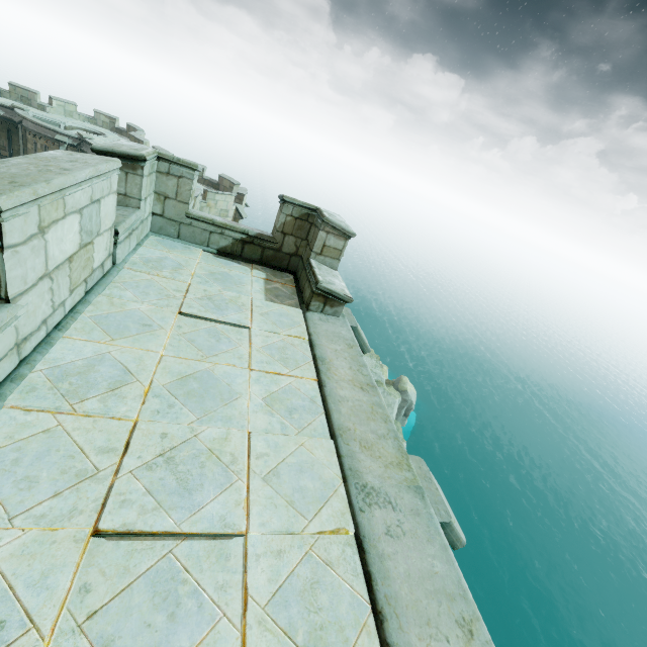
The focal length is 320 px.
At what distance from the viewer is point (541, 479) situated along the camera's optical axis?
45125 mm

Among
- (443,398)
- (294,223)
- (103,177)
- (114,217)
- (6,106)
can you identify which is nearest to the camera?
(103,177)

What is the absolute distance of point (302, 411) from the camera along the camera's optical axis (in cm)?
342

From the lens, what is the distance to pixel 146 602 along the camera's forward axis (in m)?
1.77

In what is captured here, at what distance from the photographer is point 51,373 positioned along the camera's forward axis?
270 cm

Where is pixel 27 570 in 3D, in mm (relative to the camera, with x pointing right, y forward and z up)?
(-1542, 1688, -1289)

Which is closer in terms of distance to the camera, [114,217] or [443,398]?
[114,217]

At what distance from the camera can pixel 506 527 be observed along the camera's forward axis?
129 feet

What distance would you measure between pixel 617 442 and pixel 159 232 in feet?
319

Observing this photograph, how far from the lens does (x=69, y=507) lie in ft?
6.53

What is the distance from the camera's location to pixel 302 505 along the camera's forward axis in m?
2.51

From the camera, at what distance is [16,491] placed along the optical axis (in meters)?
1.97

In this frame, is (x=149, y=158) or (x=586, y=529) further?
(x=586, y=529)

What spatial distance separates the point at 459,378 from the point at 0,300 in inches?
2845

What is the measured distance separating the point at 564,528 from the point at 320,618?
55.1 m

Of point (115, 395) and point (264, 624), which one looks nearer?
point (264, 624)

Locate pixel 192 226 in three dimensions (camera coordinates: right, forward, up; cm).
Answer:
(-235, 581, 173)

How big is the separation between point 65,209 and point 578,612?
59.6 m

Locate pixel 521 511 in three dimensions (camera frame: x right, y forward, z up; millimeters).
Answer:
(24609, 40281, -23351)

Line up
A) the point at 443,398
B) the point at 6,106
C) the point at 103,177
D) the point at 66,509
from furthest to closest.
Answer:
the point at 443,398 → the point at 6,106 → the point at 103,177 → the point at 66,509

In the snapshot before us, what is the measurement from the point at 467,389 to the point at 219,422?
70494 mm

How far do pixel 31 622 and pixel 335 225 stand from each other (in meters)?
5.38

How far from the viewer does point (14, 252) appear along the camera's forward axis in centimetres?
229
